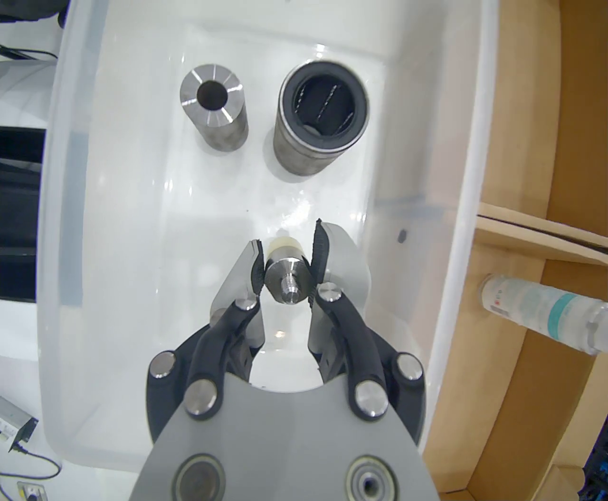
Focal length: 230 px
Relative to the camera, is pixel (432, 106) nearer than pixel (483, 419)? Yes.
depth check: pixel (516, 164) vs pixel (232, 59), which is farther Pixel (516, 164).
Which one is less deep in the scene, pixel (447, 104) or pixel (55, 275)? Pixel (55, 275).
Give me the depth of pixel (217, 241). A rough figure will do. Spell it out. One hundred ninety-one millimetres.
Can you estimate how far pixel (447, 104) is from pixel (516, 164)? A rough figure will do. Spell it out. One hundred sixty-five millimetres.
